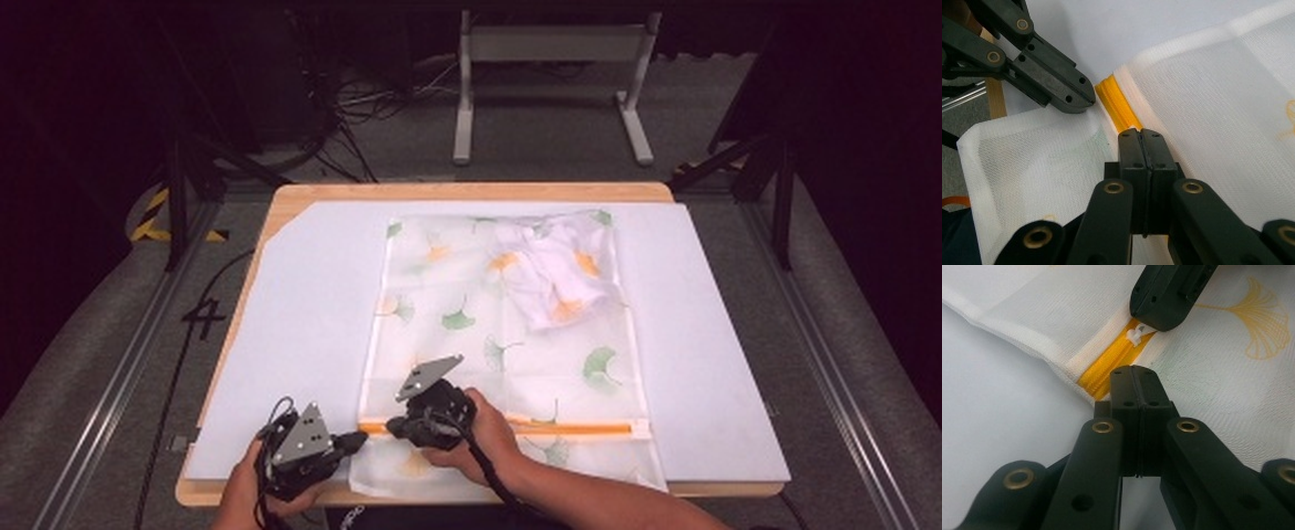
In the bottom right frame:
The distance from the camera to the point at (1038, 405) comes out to 114 mm.
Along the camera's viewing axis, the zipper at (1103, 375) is 106 mm out.
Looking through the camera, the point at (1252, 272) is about 148 mm away.
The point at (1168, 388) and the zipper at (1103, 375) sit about 31 mm from each other.
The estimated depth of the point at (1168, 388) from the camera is 116 mm.
